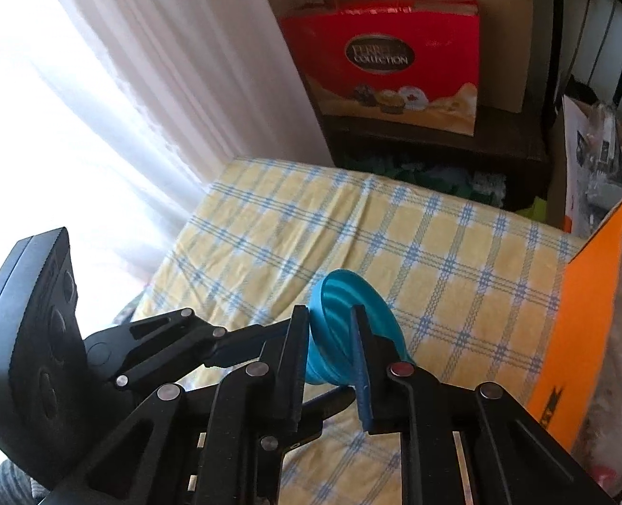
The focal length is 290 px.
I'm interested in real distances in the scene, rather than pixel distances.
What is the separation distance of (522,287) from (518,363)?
0.055 meters

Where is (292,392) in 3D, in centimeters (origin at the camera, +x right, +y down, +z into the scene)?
(-0.5, 3.8, 7.4)

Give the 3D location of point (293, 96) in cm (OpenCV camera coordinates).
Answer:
(-3.1, -24.8, 41.8)

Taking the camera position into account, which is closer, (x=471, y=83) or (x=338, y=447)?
(x=338, y=447)

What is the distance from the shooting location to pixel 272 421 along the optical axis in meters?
0.066

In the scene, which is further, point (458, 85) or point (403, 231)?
point (458, 85)

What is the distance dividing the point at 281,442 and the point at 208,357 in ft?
0.196

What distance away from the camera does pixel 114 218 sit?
39.3 centimetres

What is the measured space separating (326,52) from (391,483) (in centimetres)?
56.5

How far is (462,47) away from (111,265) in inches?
26.38

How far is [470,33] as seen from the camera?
0.269 m

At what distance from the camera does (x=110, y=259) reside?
16.99 inches

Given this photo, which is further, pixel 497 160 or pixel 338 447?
pixel 497 160

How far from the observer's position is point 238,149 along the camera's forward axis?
38.6 centimetres

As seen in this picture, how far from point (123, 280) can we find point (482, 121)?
0.749 metres

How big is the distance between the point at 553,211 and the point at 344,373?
1.584ft

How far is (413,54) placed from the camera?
0.350 m

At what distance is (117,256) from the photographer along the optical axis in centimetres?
44.0

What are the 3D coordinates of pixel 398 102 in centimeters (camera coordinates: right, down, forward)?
(15.3, -26.7, 45.5)

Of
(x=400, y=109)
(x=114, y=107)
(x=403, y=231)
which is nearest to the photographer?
(x=403, y=231)

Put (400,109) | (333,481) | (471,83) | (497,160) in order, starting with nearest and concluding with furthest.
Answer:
(333,481) → (471,83) → (497,160) → (400,109)

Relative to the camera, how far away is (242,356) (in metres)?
0.147

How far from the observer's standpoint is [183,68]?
10.69 inches
